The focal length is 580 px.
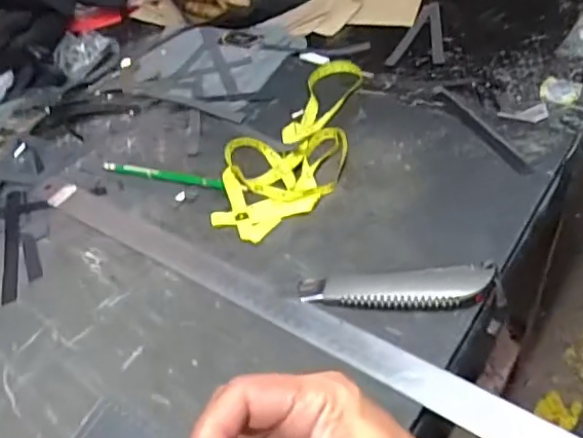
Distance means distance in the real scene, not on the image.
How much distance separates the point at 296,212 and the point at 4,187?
1.035 feet

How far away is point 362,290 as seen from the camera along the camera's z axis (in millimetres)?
459

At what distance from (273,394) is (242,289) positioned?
0.23m

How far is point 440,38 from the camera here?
2.421ft

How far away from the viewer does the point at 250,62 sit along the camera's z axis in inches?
27.62

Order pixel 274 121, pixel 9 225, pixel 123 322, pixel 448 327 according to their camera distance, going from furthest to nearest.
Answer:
pixel 274 121 → pixel 9 225 → pixel 123 322 → pixel 448 327

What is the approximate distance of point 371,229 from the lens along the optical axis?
50.4 centimetres

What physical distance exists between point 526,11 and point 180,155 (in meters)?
0.50

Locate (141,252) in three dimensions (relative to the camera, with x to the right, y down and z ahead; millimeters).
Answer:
(-135, 30, 523)

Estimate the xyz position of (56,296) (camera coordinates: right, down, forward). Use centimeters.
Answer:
(-20.2, 6.7, 50.2)

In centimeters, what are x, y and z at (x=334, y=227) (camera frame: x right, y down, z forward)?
(3.7, 0.8, 51.0)

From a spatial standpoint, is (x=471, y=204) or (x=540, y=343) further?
(x=540, y=343)

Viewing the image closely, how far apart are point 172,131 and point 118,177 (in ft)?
0.28

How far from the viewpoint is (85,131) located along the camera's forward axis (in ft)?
2.16

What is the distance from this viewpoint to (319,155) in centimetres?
56.7

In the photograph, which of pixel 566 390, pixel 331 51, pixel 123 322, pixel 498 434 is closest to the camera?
pixel 498 434

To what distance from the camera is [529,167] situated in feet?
1.75

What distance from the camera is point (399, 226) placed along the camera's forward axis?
0.50 meters

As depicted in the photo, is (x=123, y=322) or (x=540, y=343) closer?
(x=123, y=322)

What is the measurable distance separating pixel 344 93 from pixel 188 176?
198 mm

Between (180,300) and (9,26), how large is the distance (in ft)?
1.51

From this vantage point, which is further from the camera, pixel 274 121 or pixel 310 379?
pixel 274 121

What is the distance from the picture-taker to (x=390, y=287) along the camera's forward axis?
45.7cm
